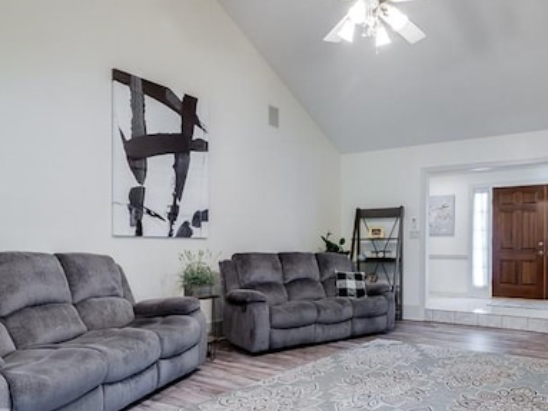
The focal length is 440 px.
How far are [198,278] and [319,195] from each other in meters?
2.78

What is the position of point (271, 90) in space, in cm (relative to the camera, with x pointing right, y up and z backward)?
(0, 151, -603)

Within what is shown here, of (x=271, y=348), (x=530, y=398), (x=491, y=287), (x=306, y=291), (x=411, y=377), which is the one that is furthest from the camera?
(x=491, y=287)

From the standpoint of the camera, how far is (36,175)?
12.3ft

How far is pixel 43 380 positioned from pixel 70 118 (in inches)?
92.9

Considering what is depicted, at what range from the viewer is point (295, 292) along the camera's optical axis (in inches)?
208

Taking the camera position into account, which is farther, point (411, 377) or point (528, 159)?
point (528, 159)

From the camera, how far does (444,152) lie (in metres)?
6.12

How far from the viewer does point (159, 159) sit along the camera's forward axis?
4628 mm

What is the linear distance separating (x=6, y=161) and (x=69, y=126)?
58 cm

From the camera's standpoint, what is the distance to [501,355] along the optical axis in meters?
4.02

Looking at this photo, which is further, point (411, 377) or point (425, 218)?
point (425, 218)

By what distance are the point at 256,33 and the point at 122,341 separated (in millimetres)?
4028

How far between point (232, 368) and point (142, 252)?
4.69ft

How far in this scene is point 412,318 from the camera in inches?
246

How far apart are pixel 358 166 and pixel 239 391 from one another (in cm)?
455

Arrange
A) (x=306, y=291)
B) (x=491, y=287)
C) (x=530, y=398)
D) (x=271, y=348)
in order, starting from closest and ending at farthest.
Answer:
(x=530, y=398) → (x=271, y=348) → (x=306, y=291) → (x=491, y=287)

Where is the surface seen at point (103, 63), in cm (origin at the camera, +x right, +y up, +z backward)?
(-147, 124, -427)

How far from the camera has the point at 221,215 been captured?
17.2 feet

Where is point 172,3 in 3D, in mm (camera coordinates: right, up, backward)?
(-1006, 2065, -4897)

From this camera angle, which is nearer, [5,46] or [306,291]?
[5,46]

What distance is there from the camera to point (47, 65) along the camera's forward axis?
3.88 metres

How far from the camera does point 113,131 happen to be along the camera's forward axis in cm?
429
